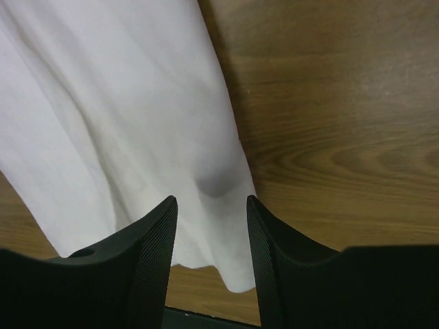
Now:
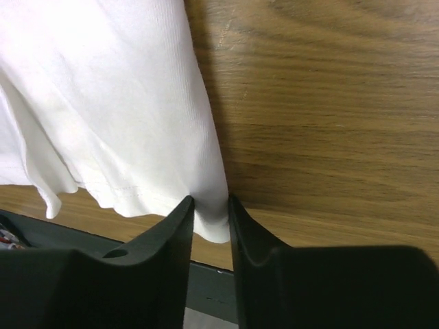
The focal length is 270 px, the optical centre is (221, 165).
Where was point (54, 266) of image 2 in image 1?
on the gripper
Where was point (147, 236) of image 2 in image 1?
on the gripper
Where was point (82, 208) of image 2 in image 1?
hidden
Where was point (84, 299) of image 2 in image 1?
on the gripper
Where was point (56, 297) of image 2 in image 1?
on the gripper
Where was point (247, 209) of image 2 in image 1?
on the gripper
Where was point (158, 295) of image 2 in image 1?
on the gripper
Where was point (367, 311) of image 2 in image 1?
on the gripper
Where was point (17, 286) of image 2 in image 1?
on the gripper
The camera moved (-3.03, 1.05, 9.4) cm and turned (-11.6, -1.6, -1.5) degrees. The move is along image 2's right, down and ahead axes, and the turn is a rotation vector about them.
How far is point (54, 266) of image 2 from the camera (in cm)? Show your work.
In image 1: it moves with the camera, so can't triangulate
Estimated depth ≈ 3.3 cm
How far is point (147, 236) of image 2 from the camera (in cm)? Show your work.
In image 1: it moves with the camera, so can't triangulate
Estimated depth ≈ 9.1 cm
